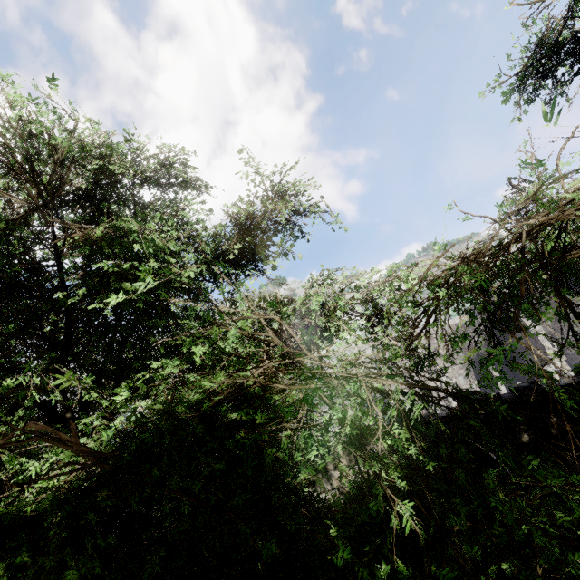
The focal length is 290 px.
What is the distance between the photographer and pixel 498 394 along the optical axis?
661 centimetres

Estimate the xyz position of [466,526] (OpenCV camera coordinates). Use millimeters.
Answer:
(1162, 1557, 1912)

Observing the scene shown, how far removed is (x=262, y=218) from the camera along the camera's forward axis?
5.37 metres

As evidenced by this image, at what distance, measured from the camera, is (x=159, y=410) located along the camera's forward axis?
1.62 metres

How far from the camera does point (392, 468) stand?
2.03 meters

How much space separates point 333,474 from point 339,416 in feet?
21.0

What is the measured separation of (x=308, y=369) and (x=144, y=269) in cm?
163

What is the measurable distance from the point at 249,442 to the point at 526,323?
2452 centimetres

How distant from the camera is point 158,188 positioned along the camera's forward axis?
6.29m

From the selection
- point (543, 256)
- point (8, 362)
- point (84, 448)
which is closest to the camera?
point (84, 448)

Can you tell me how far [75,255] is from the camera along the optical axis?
3.64 meters

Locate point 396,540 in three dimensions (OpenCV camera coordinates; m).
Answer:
(0.98, 2.31, 2.67)

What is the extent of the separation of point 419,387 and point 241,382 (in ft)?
4.13

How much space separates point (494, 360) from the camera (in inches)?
47.8

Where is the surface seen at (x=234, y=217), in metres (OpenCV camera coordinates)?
(-0.94, -1.21, 4.88)

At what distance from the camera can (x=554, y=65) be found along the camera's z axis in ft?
13.0

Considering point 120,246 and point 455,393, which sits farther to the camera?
point 120,246

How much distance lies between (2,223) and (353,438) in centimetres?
385

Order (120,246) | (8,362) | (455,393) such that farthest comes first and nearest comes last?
1. (8,362)
2. (120,246)
3. (455,393)

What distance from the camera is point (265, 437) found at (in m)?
2.02

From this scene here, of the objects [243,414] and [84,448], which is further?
[243,414]

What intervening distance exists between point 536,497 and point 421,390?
1.14 meters

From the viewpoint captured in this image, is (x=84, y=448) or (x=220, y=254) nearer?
(x=84, y=448)
